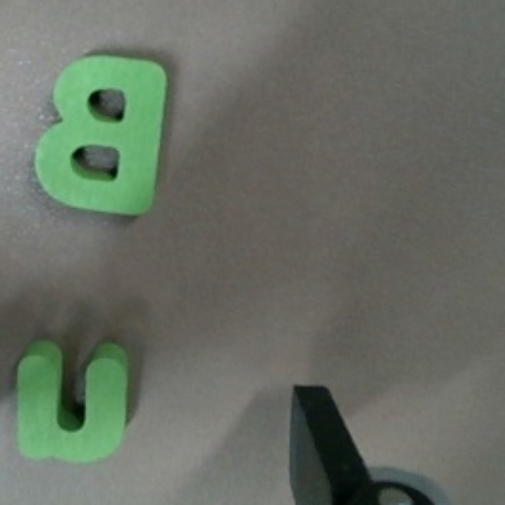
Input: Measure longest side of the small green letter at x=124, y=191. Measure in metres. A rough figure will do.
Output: I make the small green letter at x=124, y=191 about 0.03 m.
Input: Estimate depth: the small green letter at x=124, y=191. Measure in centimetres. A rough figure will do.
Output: 15 cm from the camera.
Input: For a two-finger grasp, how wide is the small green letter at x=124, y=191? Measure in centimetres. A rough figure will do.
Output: I'd say 2 cm.
